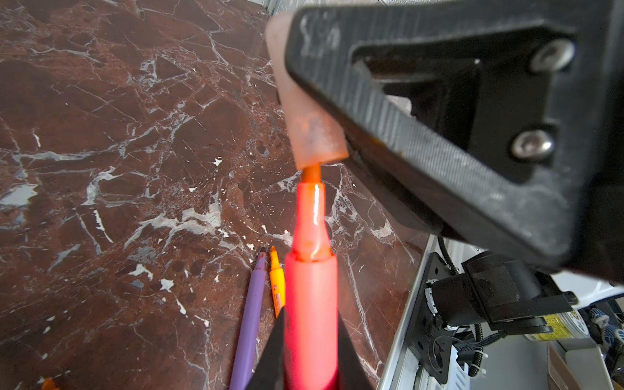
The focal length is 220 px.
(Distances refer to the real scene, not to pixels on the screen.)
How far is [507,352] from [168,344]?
0.545 metres

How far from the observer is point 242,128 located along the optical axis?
33.3 centimetres

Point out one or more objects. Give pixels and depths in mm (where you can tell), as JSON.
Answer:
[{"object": "pen cap", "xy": [306, 111], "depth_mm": 58}, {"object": "orange pen", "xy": [277, 280], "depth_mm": 230}, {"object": "pink-red pen", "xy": [311, 286]}, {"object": "purple pen", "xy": [249, 320], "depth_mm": 198}]

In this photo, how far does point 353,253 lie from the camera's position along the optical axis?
1.064ft

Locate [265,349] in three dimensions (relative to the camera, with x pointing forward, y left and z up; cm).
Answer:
(6.9, 1.4, -4.6)

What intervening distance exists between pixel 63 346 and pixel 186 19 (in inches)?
18.26

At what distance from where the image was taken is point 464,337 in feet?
1.113

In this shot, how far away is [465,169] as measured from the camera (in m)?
0.051

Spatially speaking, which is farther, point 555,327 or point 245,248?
point 555,327

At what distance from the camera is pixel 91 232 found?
18.0cm

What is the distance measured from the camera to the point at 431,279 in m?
0.375

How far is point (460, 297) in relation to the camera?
1.000ft

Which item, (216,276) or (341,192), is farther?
(341,192)

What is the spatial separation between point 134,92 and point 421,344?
475mm

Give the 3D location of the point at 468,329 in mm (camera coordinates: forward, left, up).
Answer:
(342, -247, -198)

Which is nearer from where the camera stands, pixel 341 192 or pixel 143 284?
pixel 143 284

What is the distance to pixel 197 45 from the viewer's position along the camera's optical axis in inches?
14.65

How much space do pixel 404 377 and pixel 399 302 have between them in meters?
0.085
